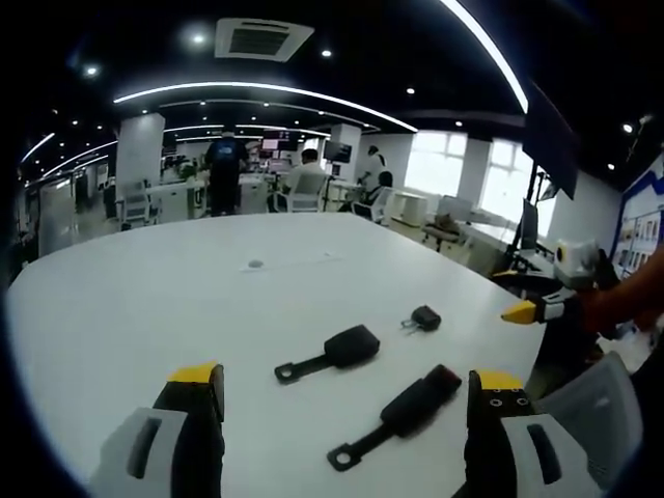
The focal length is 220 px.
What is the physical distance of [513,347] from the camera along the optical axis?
1.165 feet

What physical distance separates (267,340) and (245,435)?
163mm

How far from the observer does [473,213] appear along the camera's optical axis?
3.025 m

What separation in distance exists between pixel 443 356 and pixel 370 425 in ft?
0.617

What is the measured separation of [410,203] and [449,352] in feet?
14.191

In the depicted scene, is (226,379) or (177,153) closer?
(226,379)

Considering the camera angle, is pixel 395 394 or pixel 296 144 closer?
pixel 395 394

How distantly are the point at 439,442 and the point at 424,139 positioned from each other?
17.772ft

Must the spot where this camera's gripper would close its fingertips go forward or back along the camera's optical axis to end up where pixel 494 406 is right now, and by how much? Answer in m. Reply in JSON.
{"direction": "back", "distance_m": 0.055}

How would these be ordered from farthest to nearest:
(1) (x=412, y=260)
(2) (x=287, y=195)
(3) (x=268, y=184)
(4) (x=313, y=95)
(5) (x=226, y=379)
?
(4) (x=313, y=95), (3) (x=268, y=184), (2) (x=287, y=195), (1) (x=412, y=260), (5) (x=226, y=379)

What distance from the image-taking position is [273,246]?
2.273ft

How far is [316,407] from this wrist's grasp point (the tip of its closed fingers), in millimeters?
163

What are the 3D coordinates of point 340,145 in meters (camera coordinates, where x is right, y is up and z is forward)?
(-0.046, 2.295, 3.613)

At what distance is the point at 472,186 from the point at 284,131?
3492mm

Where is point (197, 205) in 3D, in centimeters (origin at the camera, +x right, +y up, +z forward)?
(-211.2, 93.4, 260.3)

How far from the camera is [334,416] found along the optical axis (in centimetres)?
22.3

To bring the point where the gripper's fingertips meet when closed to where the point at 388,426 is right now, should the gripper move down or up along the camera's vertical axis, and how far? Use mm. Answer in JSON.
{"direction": "down", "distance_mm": 123}

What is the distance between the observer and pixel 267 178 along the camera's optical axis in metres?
3.160

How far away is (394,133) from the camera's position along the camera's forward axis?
4.901 metres

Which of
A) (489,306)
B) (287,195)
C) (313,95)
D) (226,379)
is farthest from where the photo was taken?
(313,95)

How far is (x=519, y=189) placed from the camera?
8.948ft

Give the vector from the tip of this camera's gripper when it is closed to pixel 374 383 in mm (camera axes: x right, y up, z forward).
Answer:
(39, -98, 161)

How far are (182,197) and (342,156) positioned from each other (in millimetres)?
2848

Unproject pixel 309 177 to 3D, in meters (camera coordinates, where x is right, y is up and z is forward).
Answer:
(-0.416, 1.144, 2.547)

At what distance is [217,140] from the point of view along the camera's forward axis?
2.081 m

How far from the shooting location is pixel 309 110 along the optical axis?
4466 mm

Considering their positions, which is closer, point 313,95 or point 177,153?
point 313,95
